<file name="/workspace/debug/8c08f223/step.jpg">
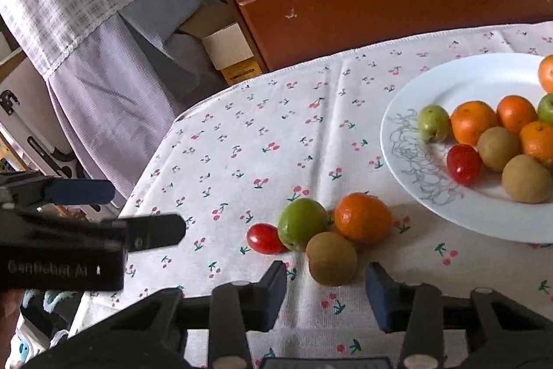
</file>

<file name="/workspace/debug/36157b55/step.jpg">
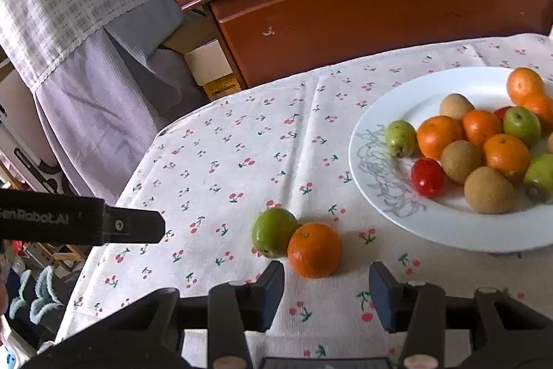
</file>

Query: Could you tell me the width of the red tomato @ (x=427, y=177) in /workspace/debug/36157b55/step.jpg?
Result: 0.022 meters
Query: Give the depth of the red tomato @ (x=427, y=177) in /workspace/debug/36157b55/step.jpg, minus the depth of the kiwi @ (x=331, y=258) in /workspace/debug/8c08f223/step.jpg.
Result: 0.026 meters
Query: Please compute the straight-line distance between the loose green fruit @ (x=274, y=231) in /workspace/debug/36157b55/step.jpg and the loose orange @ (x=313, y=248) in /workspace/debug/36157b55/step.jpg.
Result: 0.030 meters
